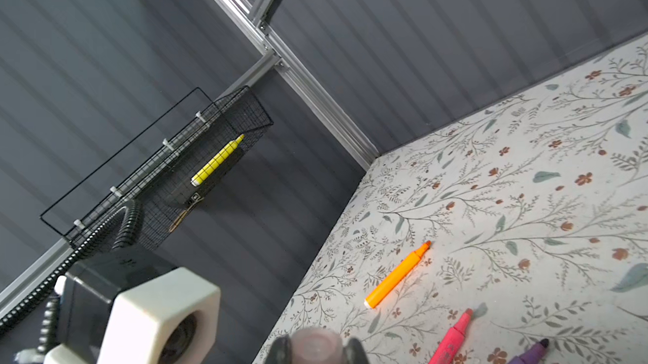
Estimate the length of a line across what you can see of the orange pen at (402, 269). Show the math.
Actual span: about 12.1 cm
Edge pixels: (366, 306), (430, 241)
Span in the image = sqrt((430 - 366)^2 + (306 - 241)^2) = 91 px
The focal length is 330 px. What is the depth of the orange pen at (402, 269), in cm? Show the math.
Depth = focal length * actual span / span in the image = 330 * 12.1 / 91 = 43.9 cm
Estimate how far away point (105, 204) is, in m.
0.60
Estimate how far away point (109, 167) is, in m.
0.62
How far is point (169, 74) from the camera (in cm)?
72.3
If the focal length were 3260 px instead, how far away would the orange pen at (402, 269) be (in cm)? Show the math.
Depth = focal length * actual span / span in the image = 3260 * 12.1 / 91 = 433.5 cm
